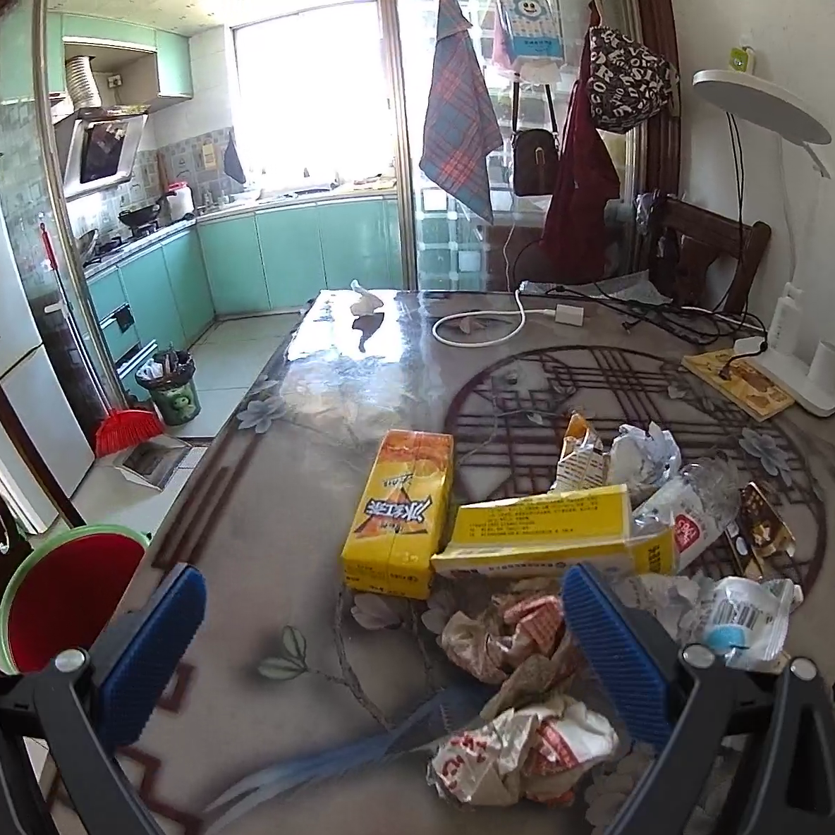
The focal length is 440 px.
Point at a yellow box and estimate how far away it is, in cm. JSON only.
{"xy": [397, 523], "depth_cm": 27.8}
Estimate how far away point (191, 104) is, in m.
2.24
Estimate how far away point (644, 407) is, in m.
0.42
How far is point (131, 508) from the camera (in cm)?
142.1
